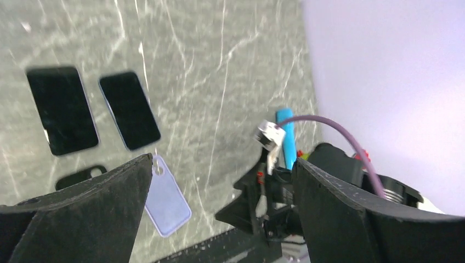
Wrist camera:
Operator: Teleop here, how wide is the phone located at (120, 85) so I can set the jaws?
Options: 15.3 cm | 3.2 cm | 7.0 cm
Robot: 7.0 cm
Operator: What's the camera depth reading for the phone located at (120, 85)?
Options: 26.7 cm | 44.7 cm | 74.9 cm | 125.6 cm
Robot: 44.7 cm
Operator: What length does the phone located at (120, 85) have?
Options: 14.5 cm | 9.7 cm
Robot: 14.5 cm
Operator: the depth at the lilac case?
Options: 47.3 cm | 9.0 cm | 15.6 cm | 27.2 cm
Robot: 47.3 cm
